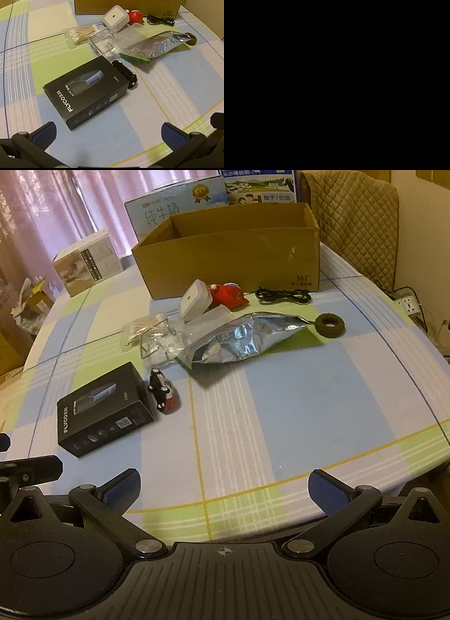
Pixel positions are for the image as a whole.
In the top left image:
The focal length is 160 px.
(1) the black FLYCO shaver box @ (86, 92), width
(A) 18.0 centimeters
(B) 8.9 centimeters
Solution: B
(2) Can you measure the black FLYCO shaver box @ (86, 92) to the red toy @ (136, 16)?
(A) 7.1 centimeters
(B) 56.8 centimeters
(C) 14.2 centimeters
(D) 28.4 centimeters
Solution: D
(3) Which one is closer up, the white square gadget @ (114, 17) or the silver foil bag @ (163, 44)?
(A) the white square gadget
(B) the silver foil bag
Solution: B
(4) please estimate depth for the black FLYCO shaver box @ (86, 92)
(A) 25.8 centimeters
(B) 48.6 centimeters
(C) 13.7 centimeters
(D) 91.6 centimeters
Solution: A
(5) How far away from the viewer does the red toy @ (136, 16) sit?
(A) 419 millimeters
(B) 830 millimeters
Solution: A
